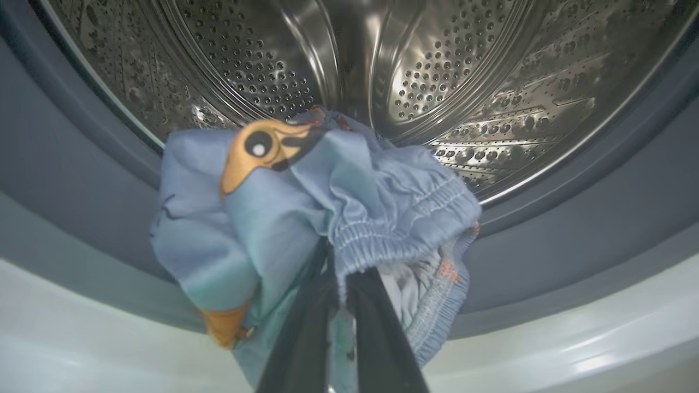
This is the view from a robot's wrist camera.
From the camera, how far is the spot at 503,371? Use a full sentence. The image puts the spot at 503,371 at a depth of 17.3 cm.
At what distance from the camera does the spot at 491,255 appear? Use a full sentence. The spot at 491,255 lies at roughly 16.0 cm from the camera.
Report the depth value at the spot at 557,349. Use a full sentence. The range from the camera to the spot at 557,349 is 16.2 cm.
Tell me: the spot at 616,258 or the spot at 579,209, which is nearer the camera? Use a full sentence. Between the spot at 616,258 and the spot at 579,209, the one more in the foreground is the spot at 616,258.
dist the spot at 557,349 to the spot at 491,255? Use a full sentence. The real-world distance between the spot at 557,349 and the spot at 491,255 is approximately 7.5 cm.
From the viewpoint of this shot, is the spot at 559,235 under 20 cm away? True or false? True.
